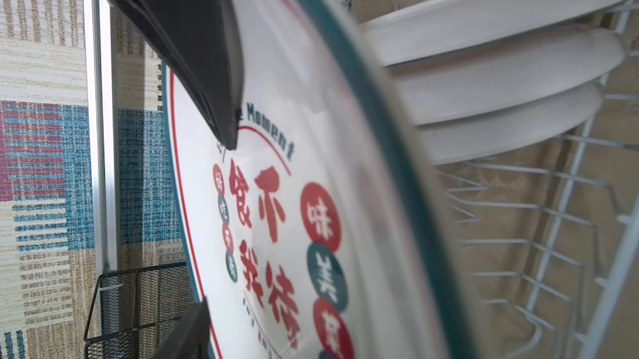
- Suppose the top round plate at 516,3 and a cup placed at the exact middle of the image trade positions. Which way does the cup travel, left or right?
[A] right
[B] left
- [A] right
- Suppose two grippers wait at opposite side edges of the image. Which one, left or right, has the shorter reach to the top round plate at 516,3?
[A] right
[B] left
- [A] right
